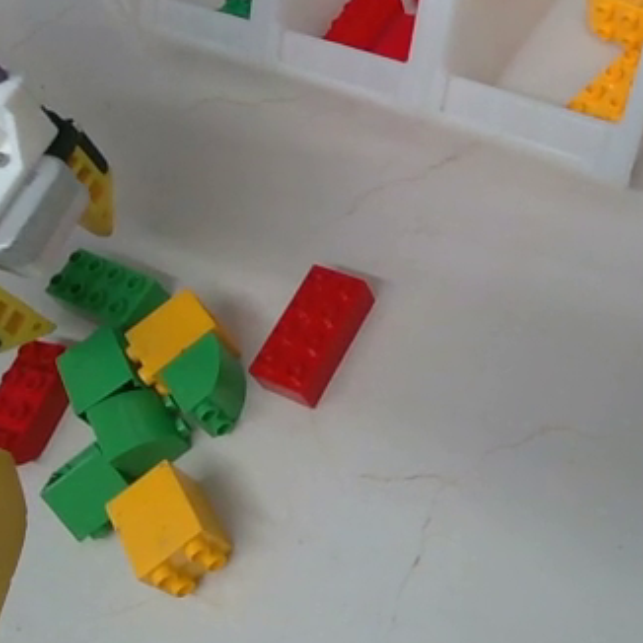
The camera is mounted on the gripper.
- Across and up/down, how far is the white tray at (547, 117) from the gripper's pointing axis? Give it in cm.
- 7.5 centimeters to the right, 5.6 centimeters down
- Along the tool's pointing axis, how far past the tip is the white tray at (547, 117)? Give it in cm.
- ~29.2 centimeters
